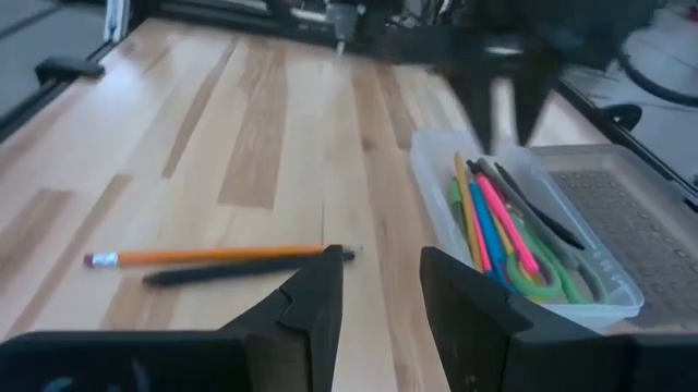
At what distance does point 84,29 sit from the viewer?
0.479 metres

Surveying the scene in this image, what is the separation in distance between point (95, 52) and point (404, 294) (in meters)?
0.474

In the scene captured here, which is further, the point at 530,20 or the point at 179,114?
the point at 179,114

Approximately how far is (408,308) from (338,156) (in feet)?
0.592

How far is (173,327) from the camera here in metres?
0.212

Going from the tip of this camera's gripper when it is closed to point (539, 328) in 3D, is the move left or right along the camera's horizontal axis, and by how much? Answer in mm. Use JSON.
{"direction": "right", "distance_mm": 22}

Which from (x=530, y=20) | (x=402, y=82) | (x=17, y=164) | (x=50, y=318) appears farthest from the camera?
(x=402, y=82)

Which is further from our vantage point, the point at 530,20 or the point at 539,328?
the point at 530,20

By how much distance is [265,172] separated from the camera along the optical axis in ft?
1.088

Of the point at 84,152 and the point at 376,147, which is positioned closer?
the point at 84,152

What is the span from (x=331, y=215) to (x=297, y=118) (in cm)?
15.7

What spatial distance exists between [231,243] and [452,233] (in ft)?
0.548

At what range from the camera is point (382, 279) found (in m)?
0.267

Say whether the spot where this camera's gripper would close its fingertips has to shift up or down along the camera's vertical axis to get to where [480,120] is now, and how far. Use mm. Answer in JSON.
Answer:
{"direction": "up", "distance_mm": 76}

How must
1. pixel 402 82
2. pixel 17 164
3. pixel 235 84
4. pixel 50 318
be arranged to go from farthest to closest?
pixel 402 82, pixel 235 84, pixel 17 164, pixel 50 318

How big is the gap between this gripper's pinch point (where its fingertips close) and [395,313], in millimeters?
153

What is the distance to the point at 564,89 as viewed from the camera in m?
0.644

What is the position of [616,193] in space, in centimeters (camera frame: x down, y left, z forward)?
(-0.6, -30.0, 39.3)

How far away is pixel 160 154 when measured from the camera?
12.73 inches

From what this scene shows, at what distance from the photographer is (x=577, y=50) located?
23.2 centimetres

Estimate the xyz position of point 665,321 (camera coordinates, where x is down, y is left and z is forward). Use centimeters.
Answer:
(9.7, -24.9, 27.6)

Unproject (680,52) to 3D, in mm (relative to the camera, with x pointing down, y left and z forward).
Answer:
(-1673, -3797, 4029)

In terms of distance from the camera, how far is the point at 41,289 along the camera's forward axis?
0.214 metres

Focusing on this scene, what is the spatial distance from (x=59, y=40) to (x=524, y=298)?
1.922 ft

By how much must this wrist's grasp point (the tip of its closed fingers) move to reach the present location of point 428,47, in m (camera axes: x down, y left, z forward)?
(-0.109, -0.037, 0.103)

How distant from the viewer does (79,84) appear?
14.99 inches

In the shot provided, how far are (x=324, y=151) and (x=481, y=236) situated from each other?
0.582 ft
